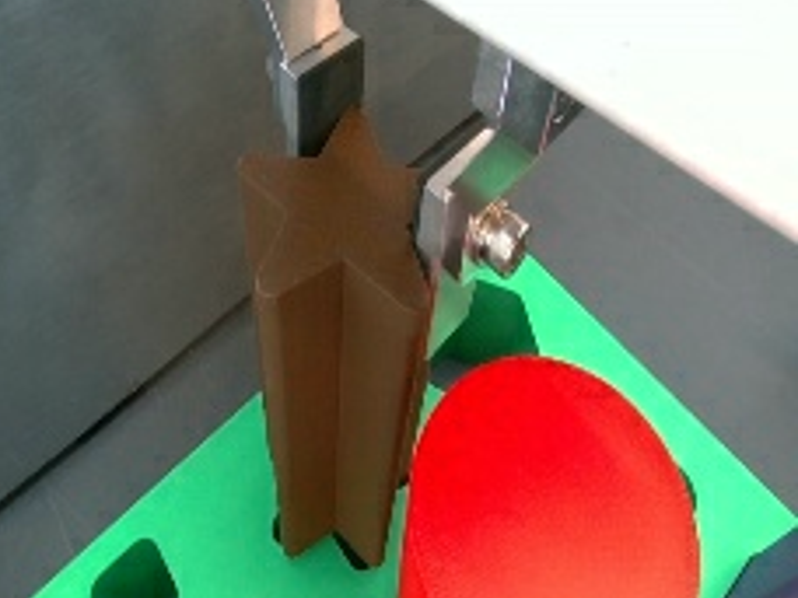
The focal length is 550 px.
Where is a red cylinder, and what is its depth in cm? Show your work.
Pixel: (551, 571)
Endpoints: (405, 557), (694, 590)
Size in the image = √((694 - 405)² + (590 - 557)²) = 291 px
Physical size ≈ 4.7 cm
Distance from the camera = focal length · physical size / size in the image = 550 · 4.7 / 291 = 8.9 cm
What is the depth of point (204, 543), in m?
0.201
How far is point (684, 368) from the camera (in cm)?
27.9
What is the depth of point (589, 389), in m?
0.106
